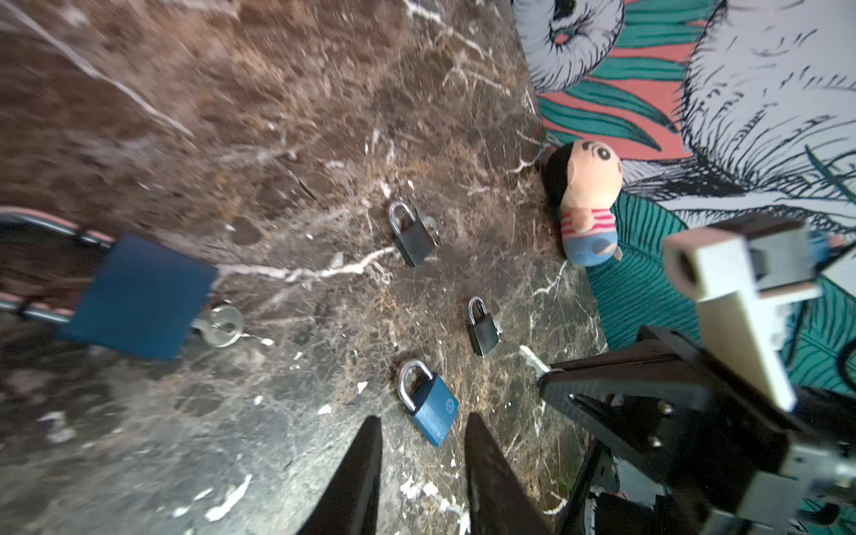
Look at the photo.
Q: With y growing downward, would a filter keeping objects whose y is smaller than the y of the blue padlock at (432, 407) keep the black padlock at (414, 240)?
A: Yes
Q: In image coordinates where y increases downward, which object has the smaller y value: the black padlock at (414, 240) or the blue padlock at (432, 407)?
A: The black padlock
